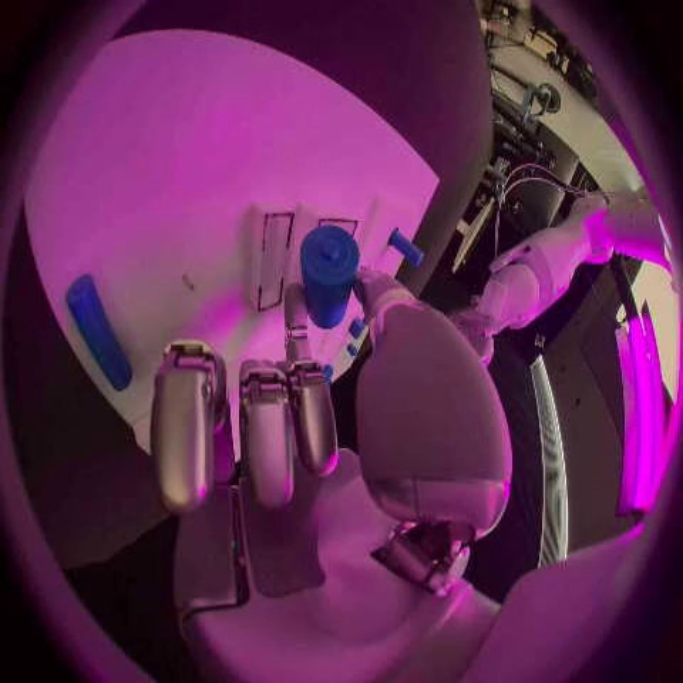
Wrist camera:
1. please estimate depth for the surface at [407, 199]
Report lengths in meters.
Approximately 0.200 m.
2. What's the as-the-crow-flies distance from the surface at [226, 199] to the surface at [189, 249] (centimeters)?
Approximately 2.8 cm.
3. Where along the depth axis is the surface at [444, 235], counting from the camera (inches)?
Approximately 17.1 in.
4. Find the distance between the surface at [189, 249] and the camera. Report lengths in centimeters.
Approximately 7.5 cm.
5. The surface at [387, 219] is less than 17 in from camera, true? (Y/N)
Y.
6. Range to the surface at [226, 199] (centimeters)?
Approximately 7.6 cm.
